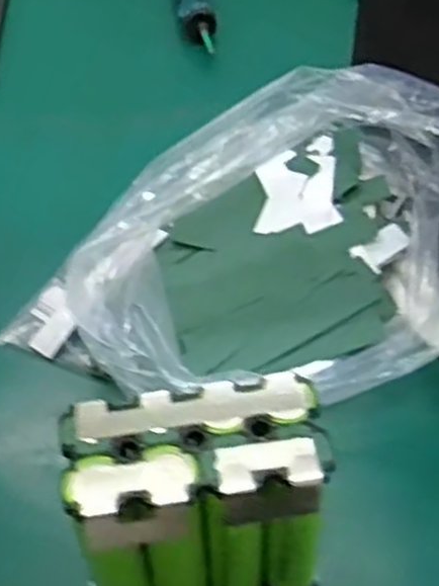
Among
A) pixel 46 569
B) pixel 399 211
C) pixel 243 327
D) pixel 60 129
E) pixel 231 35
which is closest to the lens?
pixel 46 569

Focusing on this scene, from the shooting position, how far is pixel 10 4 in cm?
107.1

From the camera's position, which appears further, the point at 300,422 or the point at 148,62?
the point at 148,62

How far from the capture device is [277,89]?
620 mm

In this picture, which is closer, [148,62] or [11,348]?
[11,348]

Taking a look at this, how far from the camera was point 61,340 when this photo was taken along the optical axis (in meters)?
0.64

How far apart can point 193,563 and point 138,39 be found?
0.73 meters

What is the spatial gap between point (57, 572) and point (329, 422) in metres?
0.23

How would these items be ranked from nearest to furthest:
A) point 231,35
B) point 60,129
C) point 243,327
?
point 243,327 → point 60,129 → point 231,35

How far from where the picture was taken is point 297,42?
99.5 cm

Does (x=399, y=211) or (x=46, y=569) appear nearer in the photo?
(x=46, y=569)

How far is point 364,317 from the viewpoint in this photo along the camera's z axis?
0.63m

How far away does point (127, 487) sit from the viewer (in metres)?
0.39

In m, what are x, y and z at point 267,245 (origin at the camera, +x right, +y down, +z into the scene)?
(0.041, -0.040, 0.683)

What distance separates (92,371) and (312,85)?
28.1cm

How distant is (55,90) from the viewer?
0.93 m

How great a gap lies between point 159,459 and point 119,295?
0.24m

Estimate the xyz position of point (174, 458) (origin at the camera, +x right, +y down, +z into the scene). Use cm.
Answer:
(-2.3, 8.5, 40.3)

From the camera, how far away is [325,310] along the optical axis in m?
0.64

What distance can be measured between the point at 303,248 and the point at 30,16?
1.889ft

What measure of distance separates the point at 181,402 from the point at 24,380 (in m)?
0.24

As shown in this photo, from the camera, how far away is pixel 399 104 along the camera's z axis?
608 mm

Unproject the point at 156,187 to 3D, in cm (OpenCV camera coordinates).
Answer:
(-4.7, -7.9, 61.5)
